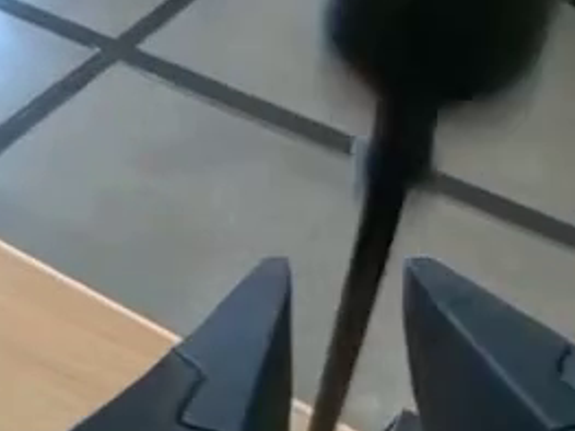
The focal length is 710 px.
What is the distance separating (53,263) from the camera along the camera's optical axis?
1511mm

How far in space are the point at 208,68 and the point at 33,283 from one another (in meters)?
1.744

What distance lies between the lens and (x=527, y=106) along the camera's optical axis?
1.955m

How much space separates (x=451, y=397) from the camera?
0.285 feet

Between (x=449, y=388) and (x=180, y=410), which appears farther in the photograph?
(x=449, y=388)

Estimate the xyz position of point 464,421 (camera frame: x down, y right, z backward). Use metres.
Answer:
(0.023, 0.020, -0.083)

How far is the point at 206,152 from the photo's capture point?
5.792ft

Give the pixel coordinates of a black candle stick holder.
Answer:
(368, 278)

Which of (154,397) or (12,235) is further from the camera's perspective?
(12,235)

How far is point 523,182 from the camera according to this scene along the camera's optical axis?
1759 millimetres

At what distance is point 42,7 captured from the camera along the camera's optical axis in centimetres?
213.2

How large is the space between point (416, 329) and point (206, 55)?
1997mm

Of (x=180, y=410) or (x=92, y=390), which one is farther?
(x=92, y=390)

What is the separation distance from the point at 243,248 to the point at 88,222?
1.160 ft

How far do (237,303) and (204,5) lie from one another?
7.291 ft

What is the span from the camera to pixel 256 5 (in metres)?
2.210

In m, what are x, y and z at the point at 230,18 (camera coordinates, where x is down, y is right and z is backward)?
(-0.605, -0.173, -2.156)

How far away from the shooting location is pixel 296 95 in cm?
193.5
